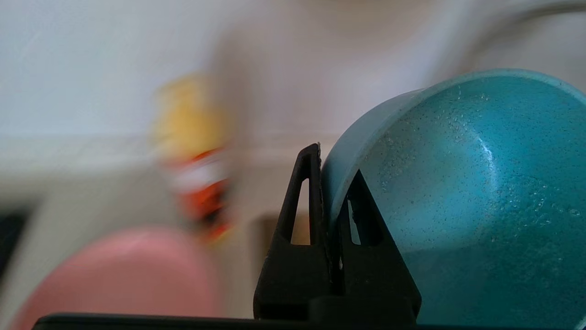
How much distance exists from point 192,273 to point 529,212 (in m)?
0.339

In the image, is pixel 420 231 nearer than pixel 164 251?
Yes

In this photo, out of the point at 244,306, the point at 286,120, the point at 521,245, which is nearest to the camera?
the point at 521,245

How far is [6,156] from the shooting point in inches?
16.86

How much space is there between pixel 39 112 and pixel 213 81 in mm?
248

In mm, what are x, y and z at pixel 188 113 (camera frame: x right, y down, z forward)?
(-92, -48, 259)

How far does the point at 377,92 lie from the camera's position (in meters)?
0.455

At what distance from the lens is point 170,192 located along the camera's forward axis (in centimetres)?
43.3

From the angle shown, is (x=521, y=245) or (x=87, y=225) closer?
(x=521, y=245)

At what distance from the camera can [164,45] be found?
35.1 centimetres

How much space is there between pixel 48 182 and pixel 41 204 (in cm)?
3.9

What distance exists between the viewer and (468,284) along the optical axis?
0.167 metres

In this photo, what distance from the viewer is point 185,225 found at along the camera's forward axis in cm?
40.0

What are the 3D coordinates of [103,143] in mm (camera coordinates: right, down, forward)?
(-291, -38, 451)

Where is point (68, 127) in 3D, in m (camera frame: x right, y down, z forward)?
(-0.328, -0.060, 0.430)

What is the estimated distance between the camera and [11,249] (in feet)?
1.189

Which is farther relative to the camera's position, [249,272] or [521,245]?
[249,272]

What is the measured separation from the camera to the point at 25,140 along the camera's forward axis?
42.9 cm

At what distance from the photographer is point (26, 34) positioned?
1.080 feet

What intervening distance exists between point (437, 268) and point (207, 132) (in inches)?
8.37

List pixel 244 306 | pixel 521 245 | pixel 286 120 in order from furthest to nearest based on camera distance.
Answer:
pixel 286 120 > pixel 244 306 > pixel 521 245

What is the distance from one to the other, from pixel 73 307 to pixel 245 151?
287 mm

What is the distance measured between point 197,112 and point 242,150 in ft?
0.680
